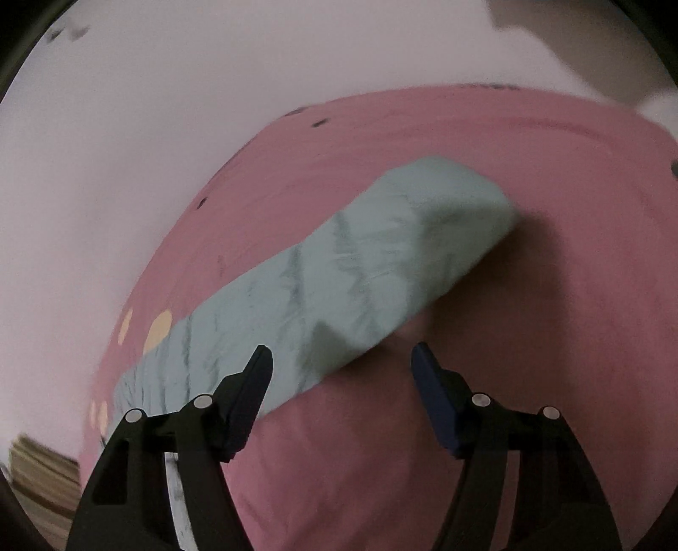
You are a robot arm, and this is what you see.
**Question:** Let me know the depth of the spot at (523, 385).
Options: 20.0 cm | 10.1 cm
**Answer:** 10.1 cm

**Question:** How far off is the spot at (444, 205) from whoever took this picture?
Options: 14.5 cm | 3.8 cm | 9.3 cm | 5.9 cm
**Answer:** 14.5 cm

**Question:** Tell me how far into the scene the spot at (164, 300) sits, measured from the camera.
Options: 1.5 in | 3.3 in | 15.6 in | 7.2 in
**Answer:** 15.6 in

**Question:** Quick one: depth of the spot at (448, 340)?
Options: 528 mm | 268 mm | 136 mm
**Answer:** 136 mm

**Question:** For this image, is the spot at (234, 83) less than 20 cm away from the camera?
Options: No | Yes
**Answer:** No

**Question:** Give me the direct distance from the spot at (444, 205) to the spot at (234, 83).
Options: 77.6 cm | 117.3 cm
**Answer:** 77.6 cm

